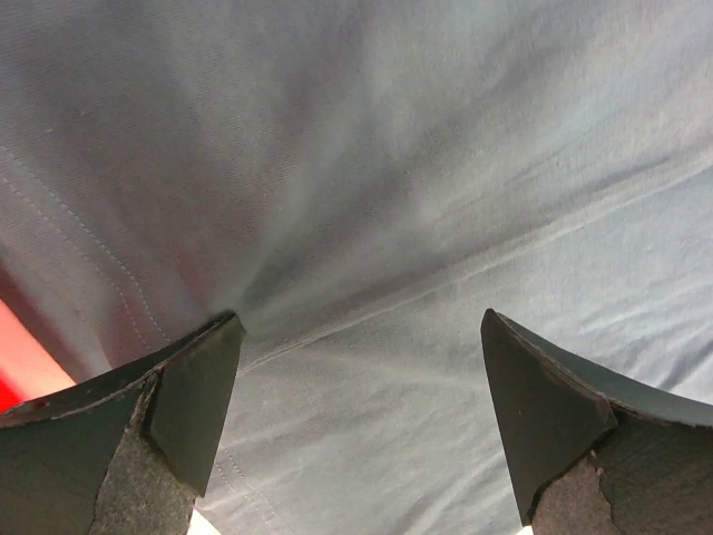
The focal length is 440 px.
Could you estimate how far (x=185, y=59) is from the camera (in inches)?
4.55

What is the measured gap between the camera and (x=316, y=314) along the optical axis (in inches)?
6.41

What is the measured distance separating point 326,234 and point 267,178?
2.7cm

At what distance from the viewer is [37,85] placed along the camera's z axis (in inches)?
4.40

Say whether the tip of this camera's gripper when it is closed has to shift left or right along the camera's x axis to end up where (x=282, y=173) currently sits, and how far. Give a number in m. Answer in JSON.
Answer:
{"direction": "left", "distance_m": 0.023}

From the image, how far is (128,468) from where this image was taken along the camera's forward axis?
8.0 cm

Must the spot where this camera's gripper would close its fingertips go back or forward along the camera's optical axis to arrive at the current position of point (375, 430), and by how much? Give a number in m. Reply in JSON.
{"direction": "forward", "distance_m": 0.050}

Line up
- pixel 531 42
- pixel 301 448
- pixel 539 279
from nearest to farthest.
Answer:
pixel 531 42
pixel 539 279
pixel 301 448

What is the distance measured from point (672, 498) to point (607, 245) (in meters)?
0.133

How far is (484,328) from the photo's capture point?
0.148 metres

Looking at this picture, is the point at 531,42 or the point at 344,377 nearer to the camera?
the point at 531,42

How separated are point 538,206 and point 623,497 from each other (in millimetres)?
110

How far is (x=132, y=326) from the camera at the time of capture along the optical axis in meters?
0.150

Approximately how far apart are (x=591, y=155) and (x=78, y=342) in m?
0.190

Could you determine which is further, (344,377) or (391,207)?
(344,377)

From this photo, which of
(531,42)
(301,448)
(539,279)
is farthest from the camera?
(301,448)

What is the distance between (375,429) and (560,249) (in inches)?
4.42

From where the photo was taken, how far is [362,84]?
12.7cm

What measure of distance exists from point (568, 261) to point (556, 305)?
0.021 meters

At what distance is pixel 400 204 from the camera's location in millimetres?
148

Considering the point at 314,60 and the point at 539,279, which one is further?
the point at 539,279

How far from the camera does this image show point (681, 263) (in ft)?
0.612

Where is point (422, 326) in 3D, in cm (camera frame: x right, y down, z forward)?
(2.4, 2.3, 17.5)

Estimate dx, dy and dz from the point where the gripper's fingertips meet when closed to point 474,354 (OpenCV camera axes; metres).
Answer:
(0.050, 0.019, 0.039)

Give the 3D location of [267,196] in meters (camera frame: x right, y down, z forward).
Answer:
(-0.030, -0.023, 0.138)

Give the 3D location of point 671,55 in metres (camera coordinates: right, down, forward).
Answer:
(0.101, -0.070, 0.141)

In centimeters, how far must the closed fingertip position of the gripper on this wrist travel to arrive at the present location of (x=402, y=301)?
2.5
